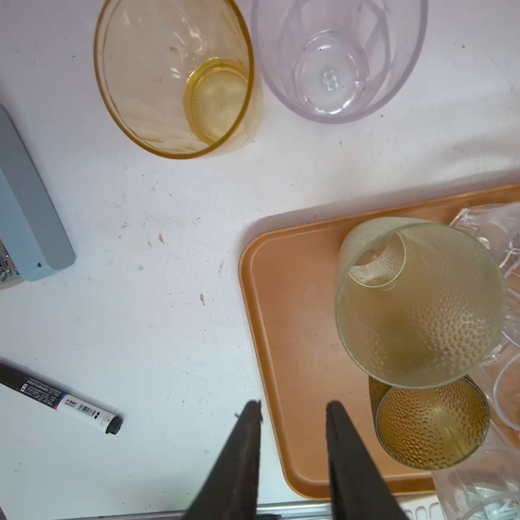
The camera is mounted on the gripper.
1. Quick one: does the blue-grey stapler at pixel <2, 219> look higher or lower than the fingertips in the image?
Higher.
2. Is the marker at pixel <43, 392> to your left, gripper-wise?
Yes.
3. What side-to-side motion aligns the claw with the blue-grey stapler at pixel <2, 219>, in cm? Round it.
Left: 23 cm.
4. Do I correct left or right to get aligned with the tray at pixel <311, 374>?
Right.
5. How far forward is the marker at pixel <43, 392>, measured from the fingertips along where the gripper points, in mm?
About 150 mm.
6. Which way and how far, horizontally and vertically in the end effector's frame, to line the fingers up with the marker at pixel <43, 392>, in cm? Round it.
Left: 25 cm, down: 16 cm.
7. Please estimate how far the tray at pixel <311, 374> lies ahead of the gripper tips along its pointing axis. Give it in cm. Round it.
About 14 cm.
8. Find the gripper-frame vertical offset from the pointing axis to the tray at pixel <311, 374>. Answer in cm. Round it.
Down: 13 cm.
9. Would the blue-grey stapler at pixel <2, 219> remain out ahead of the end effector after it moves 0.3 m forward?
No.
